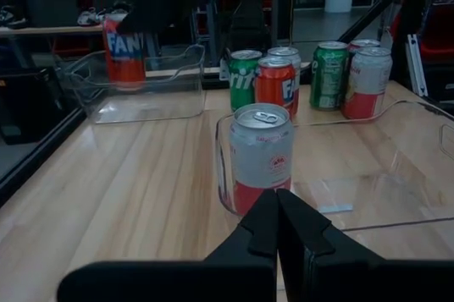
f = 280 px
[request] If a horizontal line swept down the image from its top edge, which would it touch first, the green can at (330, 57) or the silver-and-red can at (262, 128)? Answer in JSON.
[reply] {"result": "the green can"}
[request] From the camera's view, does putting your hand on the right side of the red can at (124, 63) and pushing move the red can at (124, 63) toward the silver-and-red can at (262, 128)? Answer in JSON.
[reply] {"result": "no"}
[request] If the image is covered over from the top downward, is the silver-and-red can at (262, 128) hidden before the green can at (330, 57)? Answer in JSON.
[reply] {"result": "no"}
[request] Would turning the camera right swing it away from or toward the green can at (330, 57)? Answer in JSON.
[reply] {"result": "toward"}
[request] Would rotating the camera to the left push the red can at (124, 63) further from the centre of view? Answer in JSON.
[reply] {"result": "no"}
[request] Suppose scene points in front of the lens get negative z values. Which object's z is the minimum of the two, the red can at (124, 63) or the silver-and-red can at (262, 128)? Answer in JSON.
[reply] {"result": "the red can"}
